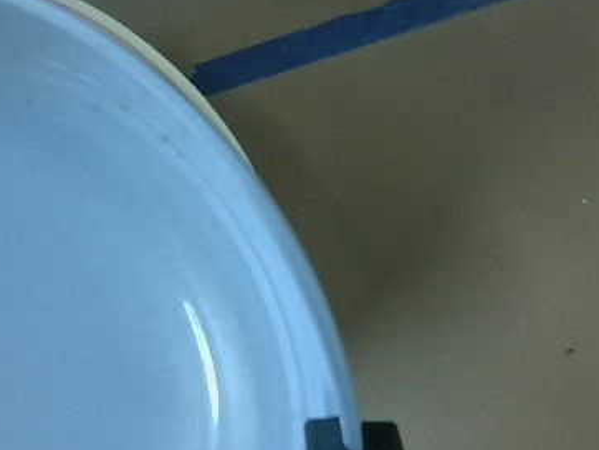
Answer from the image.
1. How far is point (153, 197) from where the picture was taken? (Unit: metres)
Maybe 0.18 metres.
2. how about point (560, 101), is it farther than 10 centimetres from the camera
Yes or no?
yes
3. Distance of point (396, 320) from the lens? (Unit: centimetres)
24 centimetres or so.
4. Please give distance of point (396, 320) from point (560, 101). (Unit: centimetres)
Approximately 8 centimetres.
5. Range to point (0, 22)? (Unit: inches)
About 6 inches from the camera.
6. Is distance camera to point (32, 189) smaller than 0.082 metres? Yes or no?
no
